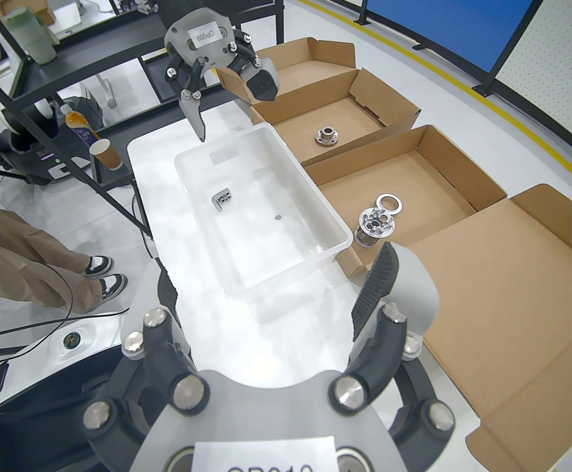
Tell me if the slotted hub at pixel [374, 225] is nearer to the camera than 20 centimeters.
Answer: no
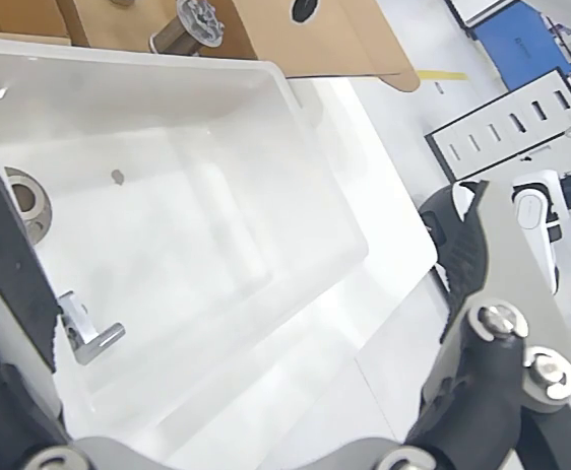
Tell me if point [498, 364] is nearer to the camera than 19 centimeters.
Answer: yes
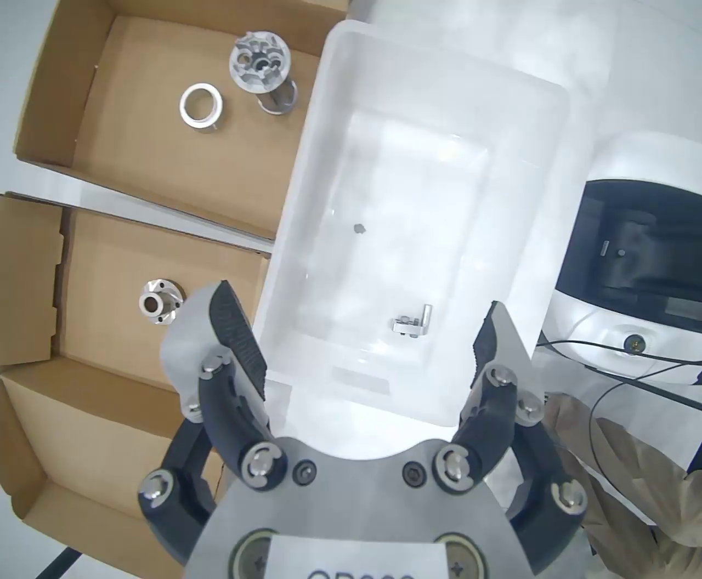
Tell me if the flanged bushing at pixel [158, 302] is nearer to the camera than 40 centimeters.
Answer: yes
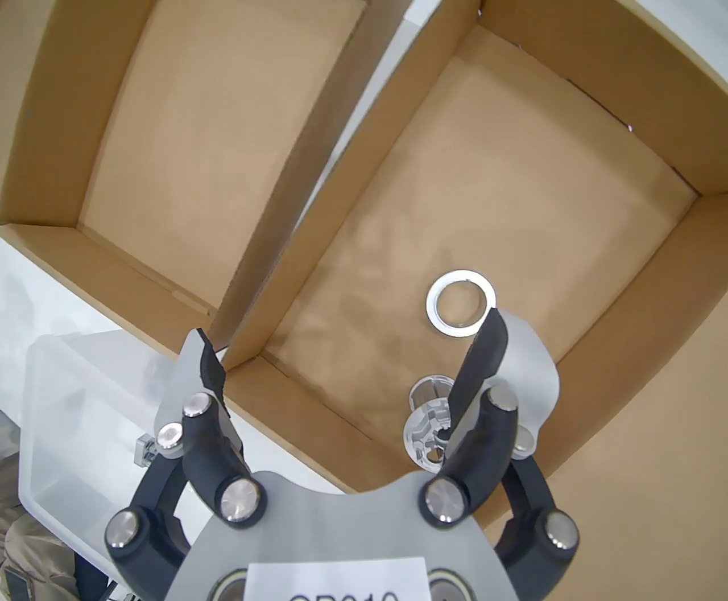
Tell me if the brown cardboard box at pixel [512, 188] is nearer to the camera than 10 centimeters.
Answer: no
